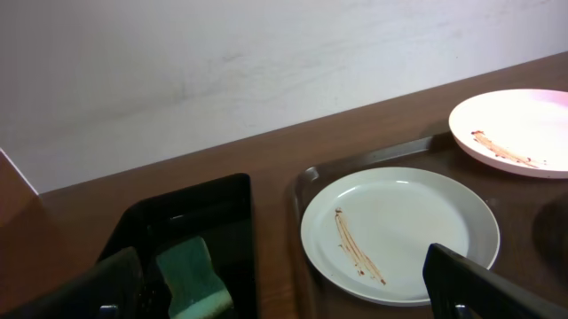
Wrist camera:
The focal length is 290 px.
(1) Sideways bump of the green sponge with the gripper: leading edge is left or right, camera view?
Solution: left
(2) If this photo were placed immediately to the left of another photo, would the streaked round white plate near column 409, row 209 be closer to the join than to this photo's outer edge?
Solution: yes
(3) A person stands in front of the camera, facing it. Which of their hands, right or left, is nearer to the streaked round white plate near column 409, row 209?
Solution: left
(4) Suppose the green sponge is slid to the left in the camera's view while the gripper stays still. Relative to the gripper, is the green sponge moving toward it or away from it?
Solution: away from it
